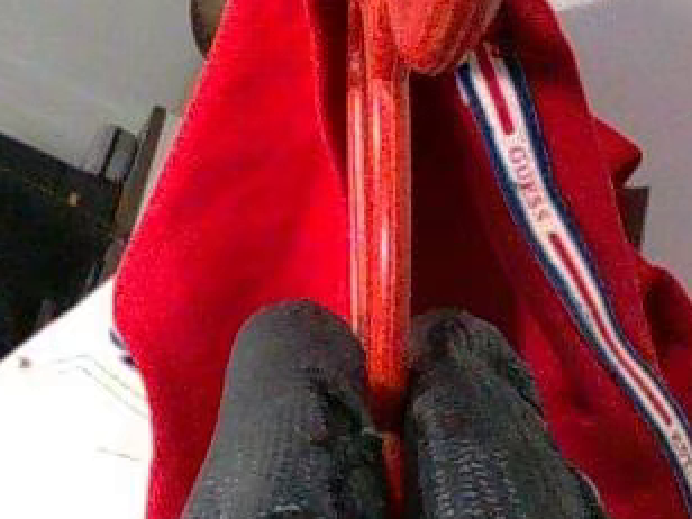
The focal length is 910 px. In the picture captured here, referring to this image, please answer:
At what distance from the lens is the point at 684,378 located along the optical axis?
0.211 meters

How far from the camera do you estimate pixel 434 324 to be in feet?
0.295

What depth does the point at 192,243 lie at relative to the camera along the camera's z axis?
0.597 feet

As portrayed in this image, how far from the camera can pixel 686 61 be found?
27.1 centimetres

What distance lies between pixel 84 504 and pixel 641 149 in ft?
0.992

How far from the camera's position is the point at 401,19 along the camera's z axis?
7.3cm

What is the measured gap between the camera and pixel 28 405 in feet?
1.522

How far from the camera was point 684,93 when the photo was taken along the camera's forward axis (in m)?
0.265

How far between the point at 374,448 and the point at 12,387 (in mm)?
451

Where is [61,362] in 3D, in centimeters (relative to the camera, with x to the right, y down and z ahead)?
(-14.7, 5.4, 46.3)

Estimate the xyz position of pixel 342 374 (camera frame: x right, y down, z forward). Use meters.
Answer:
(0.000, 0.010, 0.078)

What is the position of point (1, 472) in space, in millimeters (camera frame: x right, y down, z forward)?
(-178, 110, 458)

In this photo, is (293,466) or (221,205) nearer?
(293,466)

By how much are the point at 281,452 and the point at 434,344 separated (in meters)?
0.025

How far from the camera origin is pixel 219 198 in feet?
0.595

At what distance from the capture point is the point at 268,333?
83 mm

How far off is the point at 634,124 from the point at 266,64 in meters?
0.150

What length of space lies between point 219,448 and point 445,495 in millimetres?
18

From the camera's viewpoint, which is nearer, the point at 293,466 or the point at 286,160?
the point at 293,466
